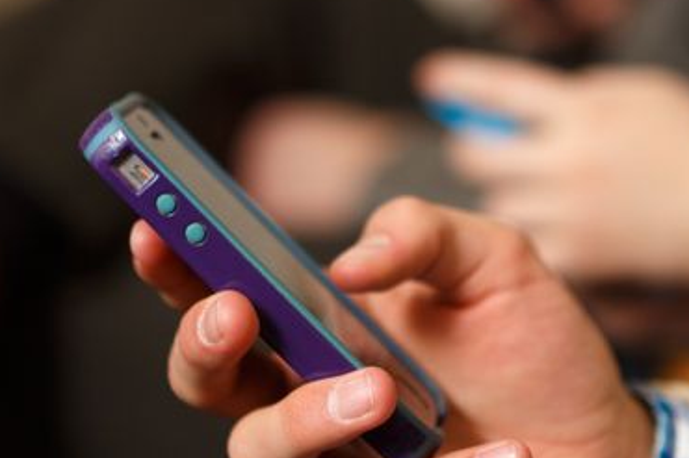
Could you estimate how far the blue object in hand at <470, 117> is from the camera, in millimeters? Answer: Along the camera's viewing axis, the blue object in hand at <470, 117> is 862 millimeters out.
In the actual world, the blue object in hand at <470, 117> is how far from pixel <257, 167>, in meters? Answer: The blue object in hand at <470, 117> and pixel <257, 167> sit about 0.290 meters from each other.
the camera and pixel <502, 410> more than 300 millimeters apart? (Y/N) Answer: Y
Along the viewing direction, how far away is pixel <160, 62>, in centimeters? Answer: The range from the camera to pixel <160, 62> is 111.3 centimeters.
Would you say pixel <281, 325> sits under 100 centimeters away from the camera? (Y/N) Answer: Y
